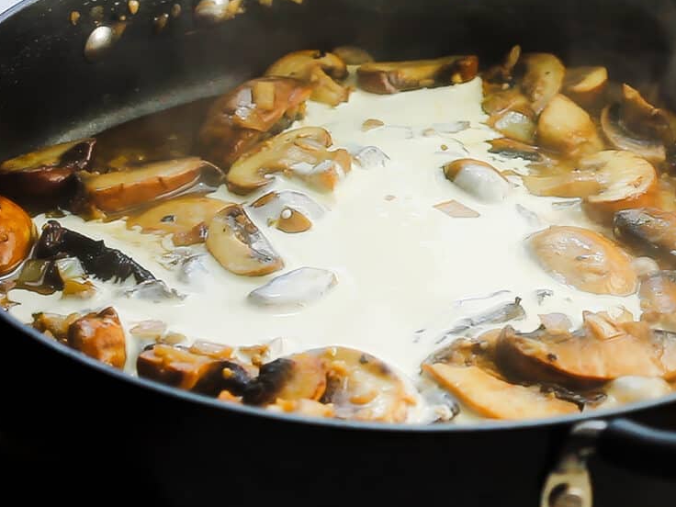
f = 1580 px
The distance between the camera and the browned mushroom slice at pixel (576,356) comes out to 42 cm.
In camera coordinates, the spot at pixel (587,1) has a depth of 58 cm.
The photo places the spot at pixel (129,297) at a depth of 46 cm.
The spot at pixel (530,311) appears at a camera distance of 46 cm.
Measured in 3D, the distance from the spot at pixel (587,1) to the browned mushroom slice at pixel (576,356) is 20 cm.
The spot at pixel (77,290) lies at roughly 47 cm from the camera.
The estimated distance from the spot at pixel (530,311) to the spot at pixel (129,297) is 12 cm.
